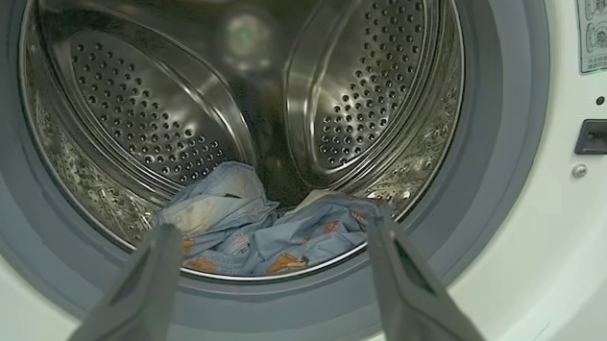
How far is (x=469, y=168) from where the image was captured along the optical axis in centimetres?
29.0

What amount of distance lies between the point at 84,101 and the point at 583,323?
0.505m

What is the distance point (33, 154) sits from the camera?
27.8 cm

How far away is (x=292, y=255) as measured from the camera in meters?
0.424

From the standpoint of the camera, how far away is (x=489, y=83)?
0.862 ft

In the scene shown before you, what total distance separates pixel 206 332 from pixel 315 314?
0.242 ft

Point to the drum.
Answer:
[250, 8]

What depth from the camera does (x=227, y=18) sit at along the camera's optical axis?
53.0cm

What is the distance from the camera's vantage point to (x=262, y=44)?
55.2 centimetres

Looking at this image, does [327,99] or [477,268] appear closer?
[477,268]

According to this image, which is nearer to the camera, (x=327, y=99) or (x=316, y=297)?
(x=316, y=297)

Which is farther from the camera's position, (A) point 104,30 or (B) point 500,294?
(A) point 104,30

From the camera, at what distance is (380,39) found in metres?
0.525

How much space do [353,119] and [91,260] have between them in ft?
1.194

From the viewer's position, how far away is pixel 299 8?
52.2cm

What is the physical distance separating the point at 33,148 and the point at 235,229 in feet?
0.713

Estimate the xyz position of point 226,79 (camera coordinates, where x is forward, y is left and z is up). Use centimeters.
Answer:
(57.2, 9.6, 11.2)

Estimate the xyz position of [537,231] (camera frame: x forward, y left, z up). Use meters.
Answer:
(0.301, -0.146, -0.039)
